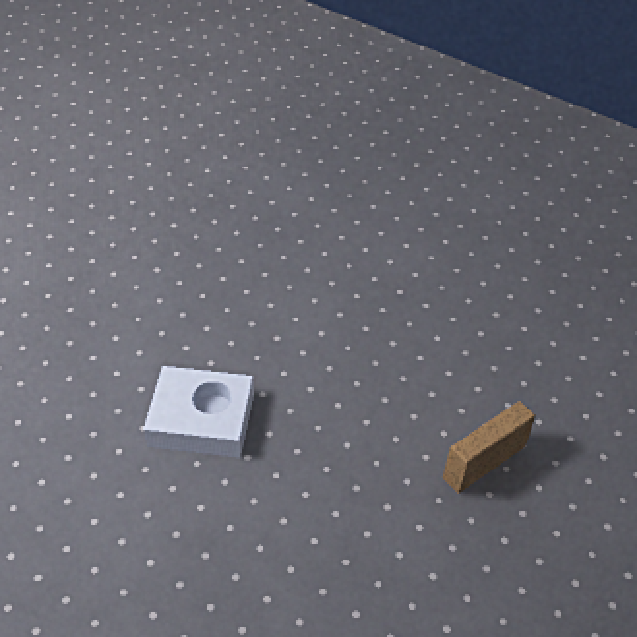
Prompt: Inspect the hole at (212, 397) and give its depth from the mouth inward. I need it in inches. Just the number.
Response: 0.6

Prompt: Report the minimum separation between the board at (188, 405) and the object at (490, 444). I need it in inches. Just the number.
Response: 5.0

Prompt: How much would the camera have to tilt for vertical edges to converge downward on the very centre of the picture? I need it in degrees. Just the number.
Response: 42

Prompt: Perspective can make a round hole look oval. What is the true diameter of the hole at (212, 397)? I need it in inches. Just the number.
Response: 1.0

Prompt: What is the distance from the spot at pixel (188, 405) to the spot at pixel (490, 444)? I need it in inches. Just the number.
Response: 7.4

